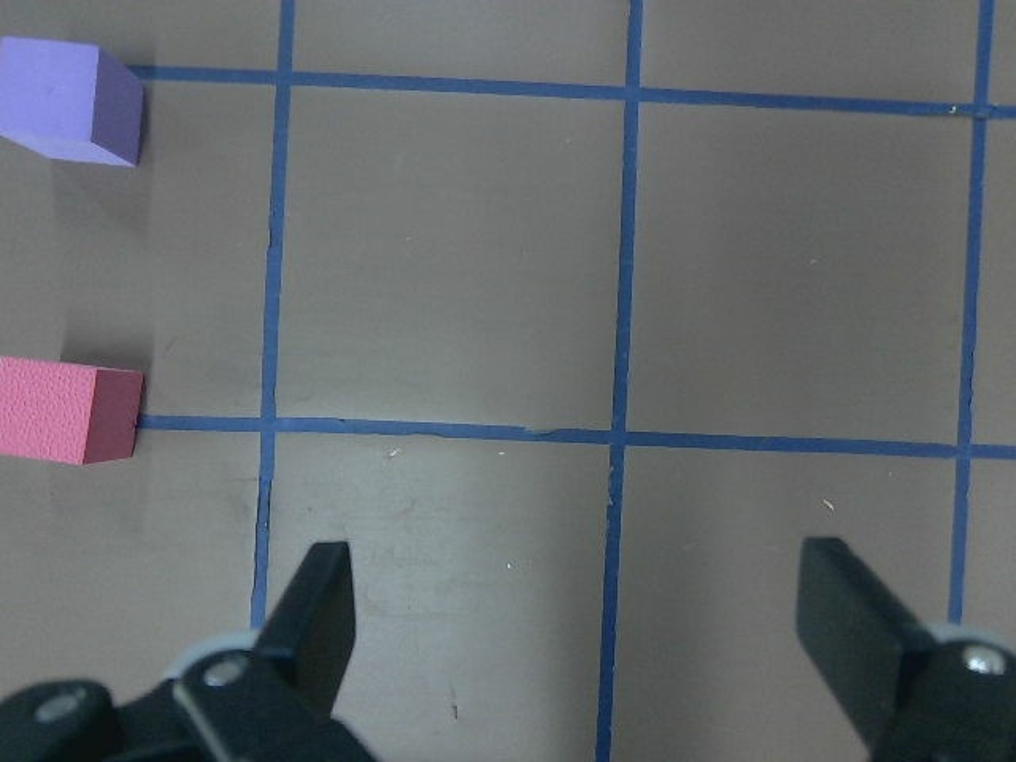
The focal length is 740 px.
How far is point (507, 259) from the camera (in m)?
0.511
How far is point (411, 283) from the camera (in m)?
0.510
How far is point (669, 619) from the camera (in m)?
0.512
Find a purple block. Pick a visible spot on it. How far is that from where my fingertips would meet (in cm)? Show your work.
Where the fingertips would meet: at (574, 559), depth ≈ 15.9 cm
Purple block: at (72, 99), depth ≈ 44.9 cm
Forward = object depth - fingertip depth = 44.9 - 15.9 = 29.0 cm
Right of the fingertips ≈ -28.4 cm
Down from the fingertips ≈ -20.9 cm
Total distance = sqrt(forward^2 + right^2 + down^2) = sqrt(29.0^2 + (-28.4)^2 + (-20.9)^2) = 45.7 cm
